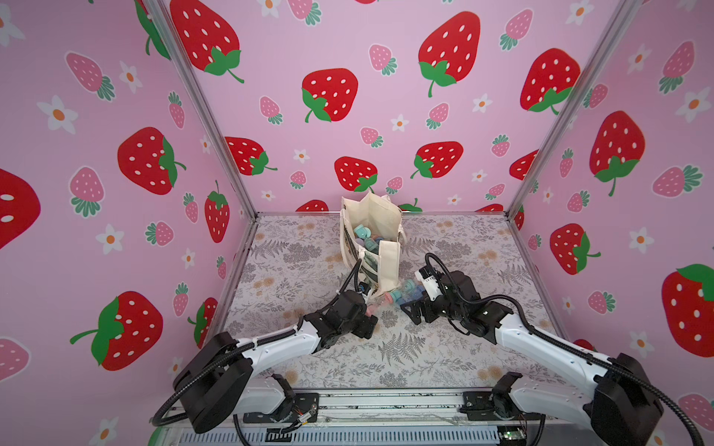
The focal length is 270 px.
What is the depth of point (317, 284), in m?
1.010
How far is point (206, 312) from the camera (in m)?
0.935
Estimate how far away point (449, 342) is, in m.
0.872
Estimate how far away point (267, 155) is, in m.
1.047
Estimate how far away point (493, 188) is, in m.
1.180
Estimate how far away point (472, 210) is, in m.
1.280
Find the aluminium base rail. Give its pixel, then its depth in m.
(346, 418), 0.743 m
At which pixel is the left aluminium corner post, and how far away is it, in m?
(192, 80), 0.809 m
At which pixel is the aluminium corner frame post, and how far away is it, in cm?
(576, 97), 85.4 cm
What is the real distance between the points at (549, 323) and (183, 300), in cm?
117.5
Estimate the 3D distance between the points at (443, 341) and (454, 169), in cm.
66.1
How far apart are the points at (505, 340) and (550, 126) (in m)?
0.814
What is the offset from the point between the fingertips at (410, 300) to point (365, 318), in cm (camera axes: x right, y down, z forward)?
-13.6, 3.7, -6.0
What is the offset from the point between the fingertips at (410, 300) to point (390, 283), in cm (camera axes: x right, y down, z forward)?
-4.9, -2.5, 16.2
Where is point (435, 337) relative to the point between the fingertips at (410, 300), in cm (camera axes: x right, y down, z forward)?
9.0, 13.5, 6.2
